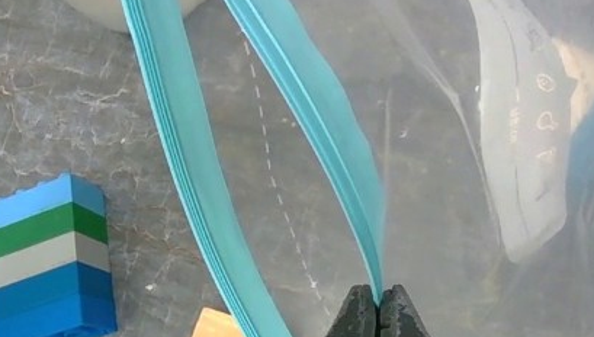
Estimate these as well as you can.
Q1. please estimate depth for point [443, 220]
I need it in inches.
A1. about 13.4 in

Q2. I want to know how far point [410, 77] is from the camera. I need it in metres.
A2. about 0.382 m

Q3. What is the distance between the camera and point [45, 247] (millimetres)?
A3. about 390 mm

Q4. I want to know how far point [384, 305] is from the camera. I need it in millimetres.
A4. about 126 mm

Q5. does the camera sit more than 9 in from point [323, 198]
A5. yes

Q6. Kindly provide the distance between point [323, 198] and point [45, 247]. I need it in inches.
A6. about 6.5 in

